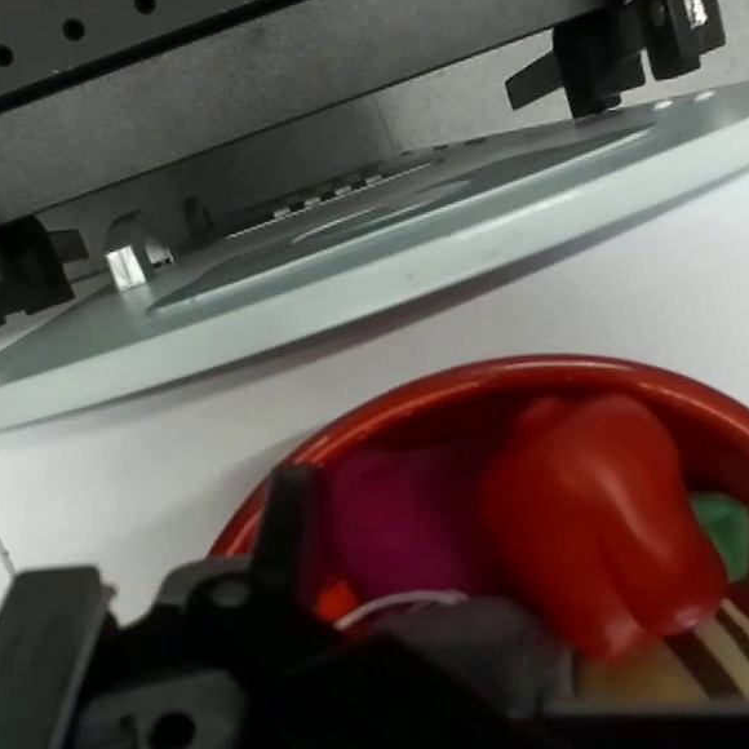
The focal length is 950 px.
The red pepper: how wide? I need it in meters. 0.039 metres.
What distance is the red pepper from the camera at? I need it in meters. 0.176 metres.
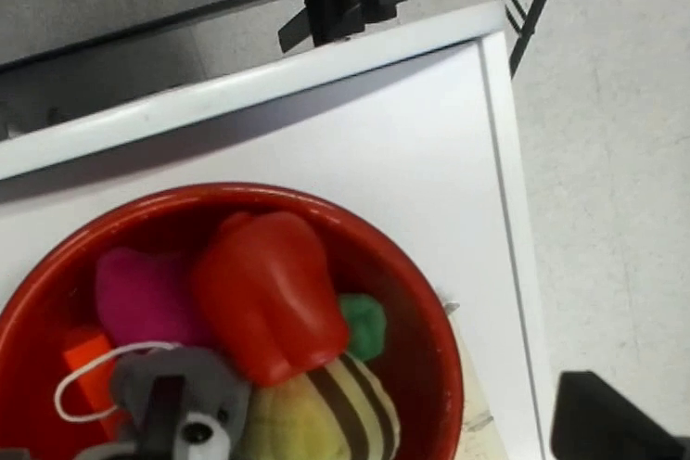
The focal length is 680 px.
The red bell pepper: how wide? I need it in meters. 0.038 metres.
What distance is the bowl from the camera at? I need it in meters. 0.235 metres.
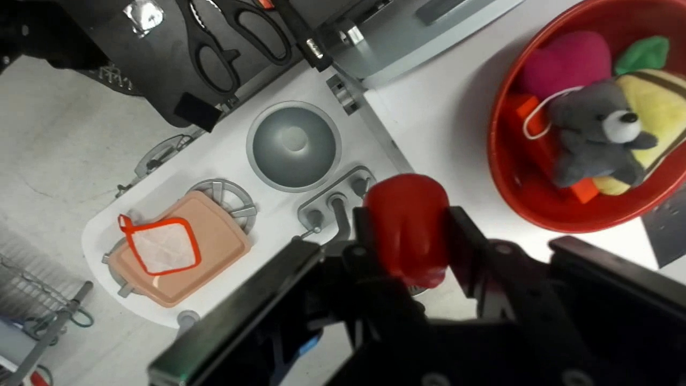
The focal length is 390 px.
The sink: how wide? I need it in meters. 0.161 metres.
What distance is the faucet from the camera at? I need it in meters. 0.660 metres.
